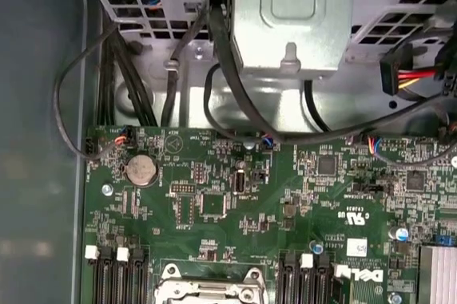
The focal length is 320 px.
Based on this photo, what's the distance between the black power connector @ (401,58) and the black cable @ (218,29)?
Best guess: 10.3 cm.
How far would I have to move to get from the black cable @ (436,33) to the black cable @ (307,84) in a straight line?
Just about 7.8 cm.
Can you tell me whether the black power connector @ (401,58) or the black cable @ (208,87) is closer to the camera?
The black power connector is closer to the camera.
